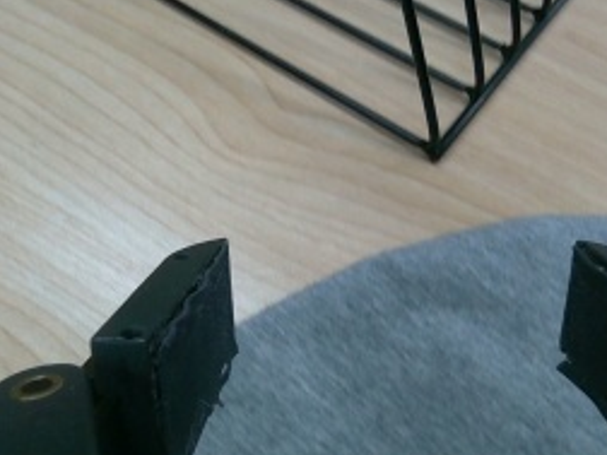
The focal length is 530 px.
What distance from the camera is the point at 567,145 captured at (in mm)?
180

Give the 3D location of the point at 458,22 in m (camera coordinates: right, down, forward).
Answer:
(0.064, -0.084, 0.211)

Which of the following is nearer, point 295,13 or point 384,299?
point 384,299

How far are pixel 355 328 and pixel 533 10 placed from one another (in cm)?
16.6

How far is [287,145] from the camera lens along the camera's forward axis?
0.584 ft

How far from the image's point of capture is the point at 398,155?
0.18 meters

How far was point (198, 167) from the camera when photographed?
172 mm

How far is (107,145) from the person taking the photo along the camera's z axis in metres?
0.18

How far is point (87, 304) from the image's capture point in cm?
14.7

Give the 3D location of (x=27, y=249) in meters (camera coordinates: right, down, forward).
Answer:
(-0.078, 0.006, 0.156)

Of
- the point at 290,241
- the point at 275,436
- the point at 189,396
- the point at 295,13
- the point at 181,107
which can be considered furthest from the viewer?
the point at 295,13

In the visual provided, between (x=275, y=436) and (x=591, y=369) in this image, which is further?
(x=275, y=436)

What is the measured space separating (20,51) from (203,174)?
0.09 metres

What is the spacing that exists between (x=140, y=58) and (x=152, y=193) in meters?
0.06

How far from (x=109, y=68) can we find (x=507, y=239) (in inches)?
5.88

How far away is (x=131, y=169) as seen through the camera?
0.17 metres

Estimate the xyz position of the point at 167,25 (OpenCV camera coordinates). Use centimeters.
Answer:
(-5.2, -7.8, 20.8)

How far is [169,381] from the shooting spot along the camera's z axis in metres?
0.07

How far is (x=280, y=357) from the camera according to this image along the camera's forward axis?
5.37 inches

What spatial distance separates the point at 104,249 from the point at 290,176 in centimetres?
5.9

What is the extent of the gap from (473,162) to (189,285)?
4.90 inches

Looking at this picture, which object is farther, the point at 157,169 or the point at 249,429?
the point at 157,169

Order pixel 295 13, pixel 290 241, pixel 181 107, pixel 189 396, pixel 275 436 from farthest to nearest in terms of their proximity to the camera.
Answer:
pixel 295 13, pixel 181 107, pixel 290 241, pixel 275 436, pixel 189 396
